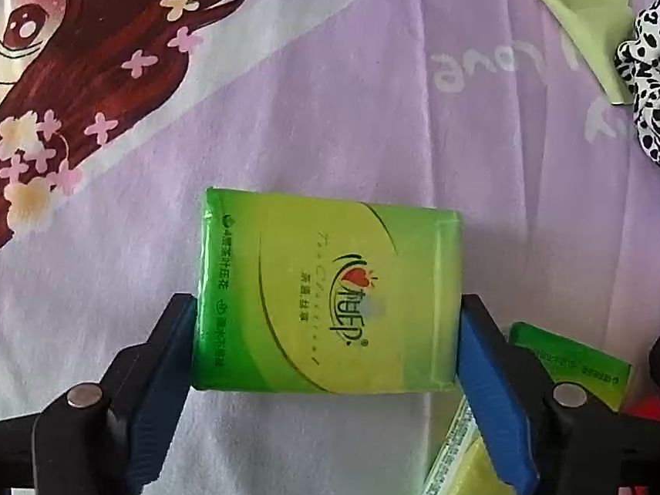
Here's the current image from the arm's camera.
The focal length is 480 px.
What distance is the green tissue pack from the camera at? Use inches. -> 4.1
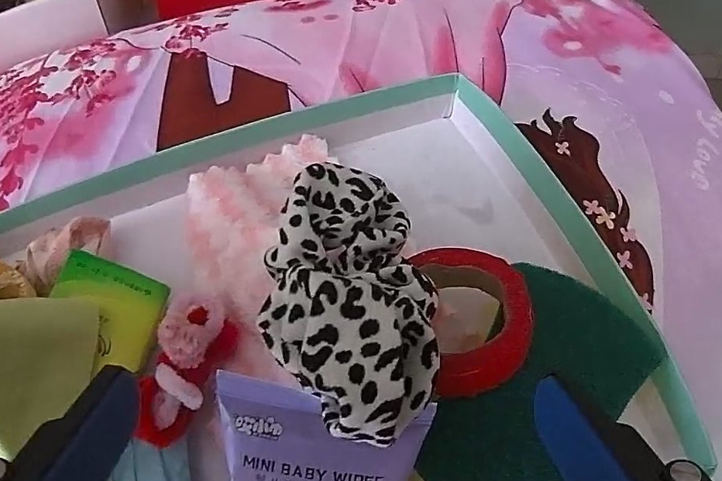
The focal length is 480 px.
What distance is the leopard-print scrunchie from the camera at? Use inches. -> 4.2
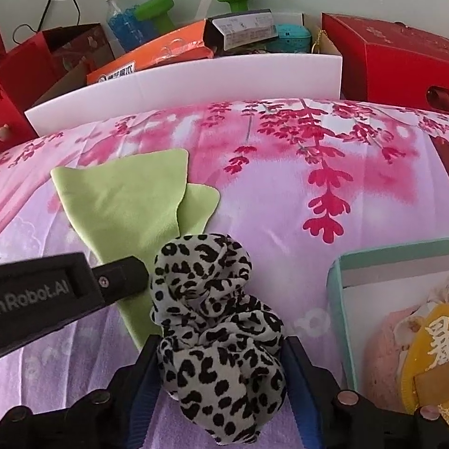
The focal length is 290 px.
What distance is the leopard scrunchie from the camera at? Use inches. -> 4.6
